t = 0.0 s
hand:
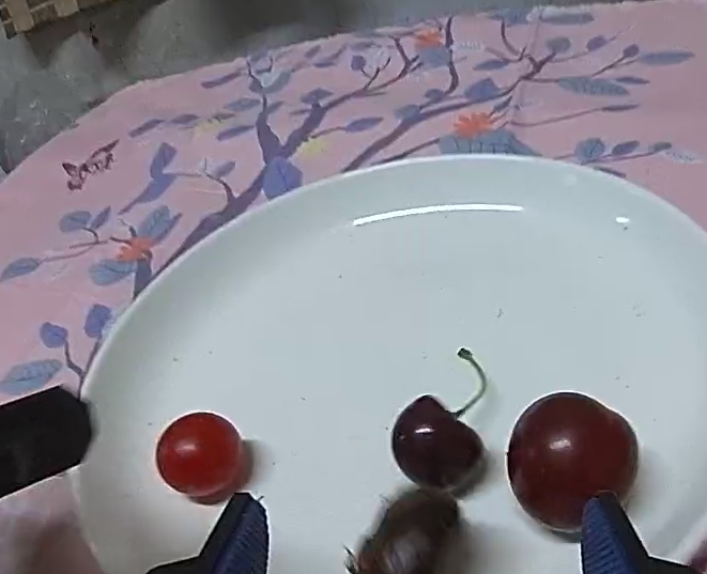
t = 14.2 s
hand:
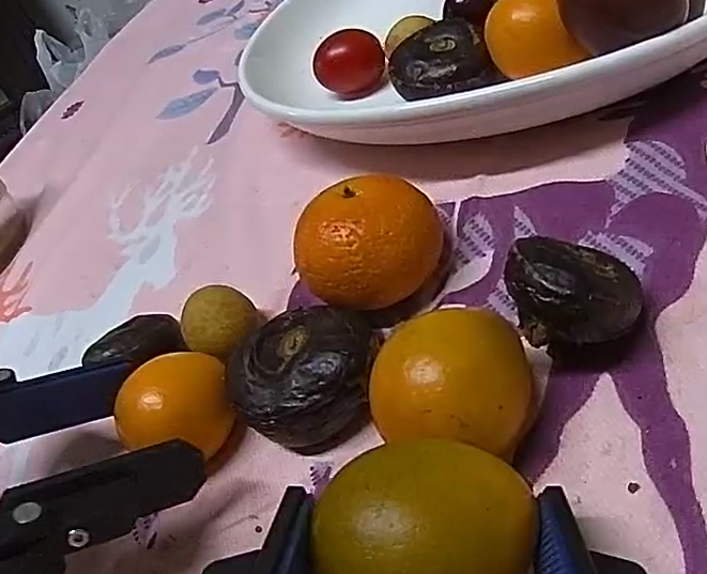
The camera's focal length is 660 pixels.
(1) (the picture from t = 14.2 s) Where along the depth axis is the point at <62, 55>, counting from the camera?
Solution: It's 139.9cm away.
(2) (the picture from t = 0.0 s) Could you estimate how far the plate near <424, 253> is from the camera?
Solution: I'd estimate 30.8cm.
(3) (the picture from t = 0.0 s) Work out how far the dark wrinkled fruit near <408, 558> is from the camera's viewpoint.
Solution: Roughly 15.9cm.
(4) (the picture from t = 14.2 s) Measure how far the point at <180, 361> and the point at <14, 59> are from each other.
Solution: Somewhere around 164.6cm.
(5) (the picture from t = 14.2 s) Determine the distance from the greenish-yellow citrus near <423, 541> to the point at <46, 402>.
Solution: Just about 13.9cm.
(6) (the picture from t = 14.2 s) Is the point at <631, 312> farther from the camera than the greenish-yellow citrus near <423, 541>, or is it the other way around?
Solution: That's the point at <631, 312>.
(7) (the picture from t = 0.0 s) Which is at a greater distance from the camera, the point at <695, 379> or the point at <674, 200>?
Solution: The point at <674, 200> sits farther back.
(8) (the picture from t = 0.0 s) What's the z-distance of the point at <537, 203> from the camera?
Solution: Estimated at 29.8cm.
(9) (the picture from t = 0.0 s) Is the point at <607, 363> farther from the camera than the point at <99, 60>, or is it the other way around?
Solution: The point at <99, 60> is the farther one.
